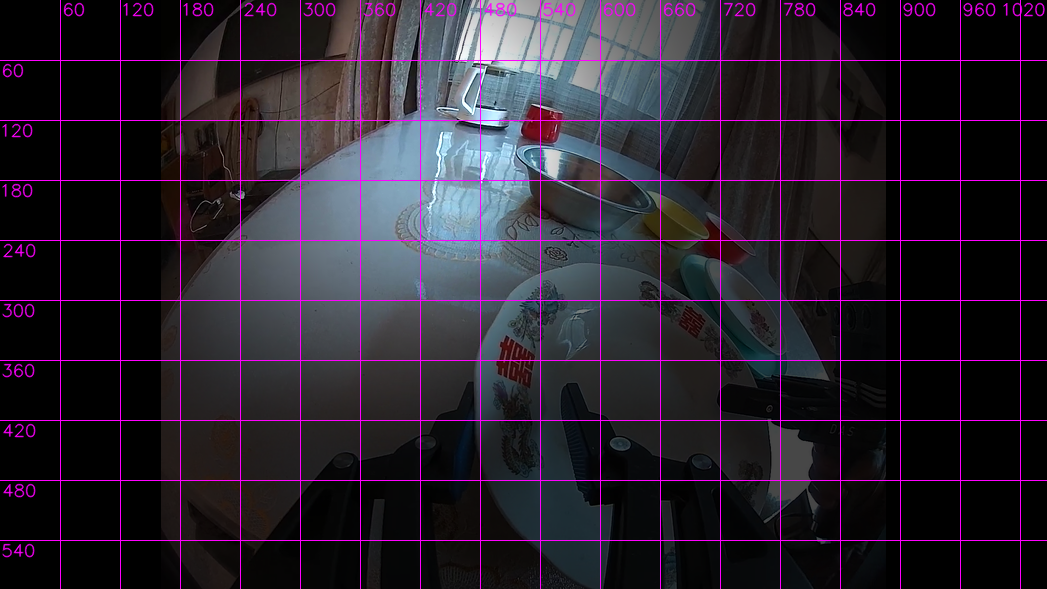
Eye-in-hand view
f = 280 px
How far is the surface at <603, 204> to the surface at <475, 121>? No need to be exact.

Looks like 48 centimeters.

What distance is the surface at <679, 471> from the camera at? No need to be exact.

The depth is 7 centimeters.

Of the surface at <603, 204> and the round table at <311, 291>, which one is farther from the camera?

The surface at <603, 204> is the more distant one.

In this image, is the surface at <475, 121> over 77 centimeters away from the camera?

No.

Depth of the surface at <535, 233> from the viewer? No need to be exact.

Close to 26 centimeters.

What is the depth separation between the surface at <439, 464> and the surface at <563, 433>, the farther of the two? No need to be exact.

The surface at <563, 433> sits 6 centimeters further back.

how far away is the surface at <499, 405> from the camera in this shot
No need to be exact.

About 11 centimeters from the camera.

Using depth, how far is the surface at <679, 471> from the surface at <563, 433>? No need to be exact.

Around 7 centimeters.

